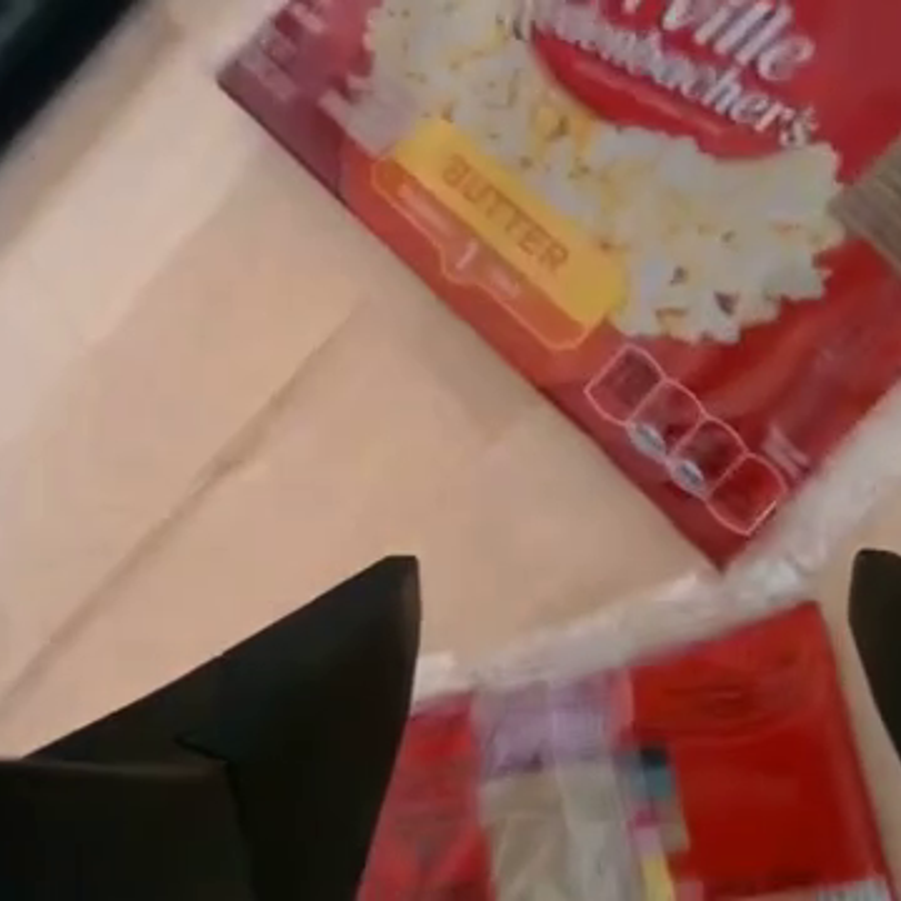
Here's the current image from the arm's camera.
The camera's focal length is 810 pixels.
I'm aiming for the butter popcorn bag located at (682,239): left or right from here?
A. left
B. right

B

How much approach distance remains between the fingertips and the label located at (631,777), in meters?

0.023 meters

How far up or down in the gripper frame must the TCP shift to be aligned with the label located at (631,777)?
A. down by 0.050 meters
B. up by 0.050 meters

A

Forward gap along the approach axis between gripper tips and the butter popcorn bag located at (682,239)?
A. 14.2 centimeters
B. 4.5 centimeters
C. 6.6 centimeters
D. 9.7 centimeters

C

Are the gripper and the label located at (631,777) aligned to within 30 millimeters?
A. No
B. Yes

A

